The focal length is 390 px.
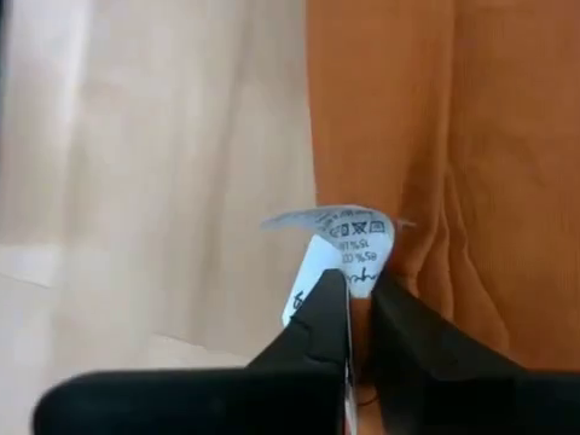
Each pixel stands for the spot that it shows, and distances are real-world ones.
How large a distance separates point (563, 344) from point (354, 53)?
0.318 ft

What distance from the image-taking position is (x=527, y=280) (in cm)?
9.8

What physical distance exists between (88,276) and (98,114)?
5.9 centimetres

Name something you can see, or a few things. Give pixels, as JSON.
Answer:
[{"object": "white tag", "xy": [341, 247]}]

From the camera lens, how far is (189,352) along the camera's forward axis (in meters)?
0.133

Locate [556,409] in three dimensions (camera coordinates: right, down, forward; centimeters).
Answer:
(2.5, 1.8, 3.4)

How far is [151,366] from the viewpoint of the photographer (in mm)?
139

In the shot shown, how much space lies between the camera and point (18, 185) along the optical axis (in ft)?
0.528

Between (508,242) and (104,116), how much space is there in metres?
0.139

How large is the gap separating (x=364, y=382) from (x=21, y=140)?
0.509 ft

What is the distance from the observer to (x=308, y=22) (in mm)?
116

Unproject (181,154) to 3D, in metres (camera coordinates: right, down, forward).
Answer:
(-0.036, -0.021, 0.134)

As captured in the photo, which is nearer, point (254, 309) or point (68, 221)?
point (254, 309)

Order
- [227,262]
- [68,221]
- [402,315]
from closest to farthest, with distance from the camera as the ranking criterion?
1. [402,315]
2. [227,262]
3. [68,221]

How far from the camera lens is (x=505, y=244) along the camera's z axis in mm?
100

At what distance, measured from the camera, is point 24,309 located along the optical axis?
16.0 centimetres

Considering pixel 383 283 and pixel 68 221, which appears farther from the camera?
pixel 68 221

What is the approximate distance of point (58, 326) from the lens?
15.4 cm
